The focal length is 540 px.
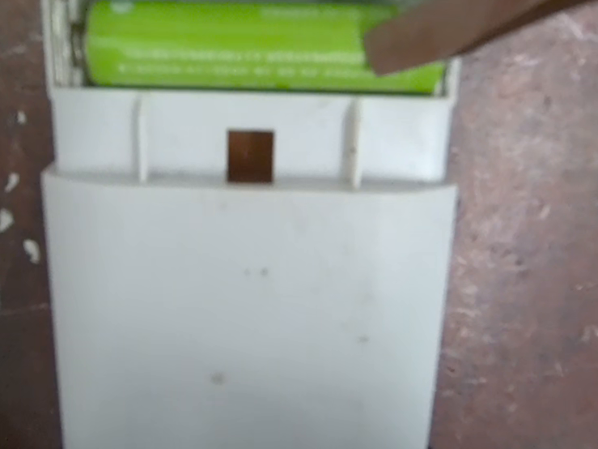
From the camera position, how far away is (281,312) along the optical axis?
0.070 m

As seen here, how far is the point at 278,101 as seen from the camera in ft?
0.211

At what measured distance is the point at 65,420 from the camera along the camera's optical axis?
0.076 meters

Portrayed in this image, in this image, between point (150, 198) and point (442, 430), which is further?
point (442, 430)

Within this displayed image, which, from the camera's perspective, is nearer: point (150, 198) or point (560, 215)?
point (150, 198)

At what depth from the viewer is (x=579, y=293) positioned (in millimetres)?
94

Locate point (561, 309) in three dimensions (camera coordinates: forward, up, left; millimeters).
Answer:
(95, -12, -42)

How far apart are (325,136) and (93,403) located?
0.045 metres

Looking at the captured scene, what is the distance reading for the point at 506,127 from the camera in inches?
3.30

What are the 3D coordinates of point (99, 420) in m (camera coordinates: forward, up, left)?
(0.074, -0.024, 0.027)

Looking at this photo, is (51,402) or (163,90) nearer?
(163,90)

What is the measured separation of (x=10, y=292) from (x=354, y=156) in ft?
0.198

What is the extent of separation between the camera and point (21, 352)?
0.090 metres

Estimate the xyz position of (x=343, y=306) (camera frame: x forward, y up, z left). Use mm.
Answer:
(71, -9, -5)

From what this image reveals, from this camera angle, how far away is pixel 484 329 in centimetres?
9.5

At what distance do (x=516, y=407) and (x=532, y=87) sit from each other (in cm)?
5.1

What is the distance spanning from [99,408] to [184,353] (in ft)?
0.047

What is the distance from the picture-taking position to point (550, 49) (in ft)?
0.264

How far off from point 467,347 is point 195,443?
0.047 meters

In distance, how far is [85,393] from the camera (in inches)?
2.87

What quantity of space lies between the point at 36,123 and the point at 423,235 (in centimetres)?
5.8
